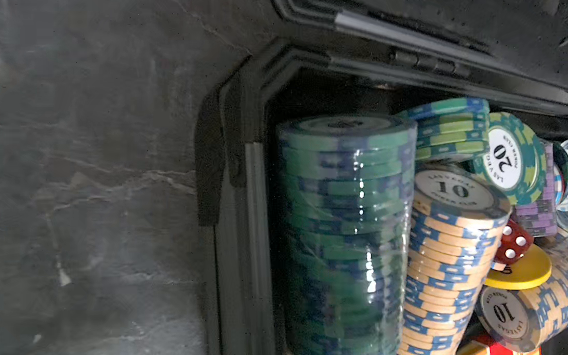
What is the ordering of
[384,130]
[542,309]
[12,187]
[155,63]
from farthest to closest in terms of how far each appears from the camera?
1. [542,309]
2. [155,63]
3. [12,187]
4. [384,130]

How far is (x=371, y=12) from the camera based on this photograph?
0.101 m

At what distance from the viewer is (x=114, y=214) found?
11.7 cm

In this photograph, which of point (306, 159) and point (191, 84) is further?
point (191, 84)

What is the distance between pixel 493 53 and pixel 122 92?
0.442 ft

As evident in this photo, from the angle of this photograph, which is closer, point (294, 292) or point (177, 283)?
point (294, 292)

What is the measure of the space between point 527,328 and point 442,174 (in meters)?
0.102

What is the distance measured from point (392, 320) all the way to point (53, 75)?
12.0 centimetres

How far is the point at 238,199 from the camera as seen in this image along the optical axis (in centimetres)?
8.8

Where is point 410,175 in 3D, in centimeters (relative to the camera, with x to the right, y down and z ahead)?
(3.4, 0.0, 9.0)

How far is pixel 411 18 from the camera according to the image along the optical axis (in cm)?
10.7

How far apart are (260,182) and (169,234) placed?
0.053 meters

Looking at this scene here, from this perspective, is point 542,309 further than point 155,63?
Yes

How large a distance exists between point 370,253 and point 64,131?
9.6 cm

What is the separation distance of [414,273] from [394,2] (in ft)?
0.265

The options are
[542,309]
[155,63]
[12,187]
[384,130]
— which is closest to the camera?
[384,130]

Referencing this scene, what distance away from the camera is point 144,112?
123 millimetres

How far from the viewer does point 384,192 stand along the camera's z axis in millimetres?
84

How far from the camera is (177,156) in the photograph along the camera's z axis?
0.128 metres

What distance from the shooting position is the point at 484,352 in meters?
0.168

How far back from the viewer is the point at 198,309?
127 mm

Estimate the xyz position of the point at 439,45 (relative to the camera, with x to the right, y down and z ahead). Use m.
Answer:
(0.053, -0.041, 0.115)

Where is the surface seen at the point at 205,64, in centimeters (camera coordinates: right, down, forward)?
(-2.8, -3.9, 13.5)
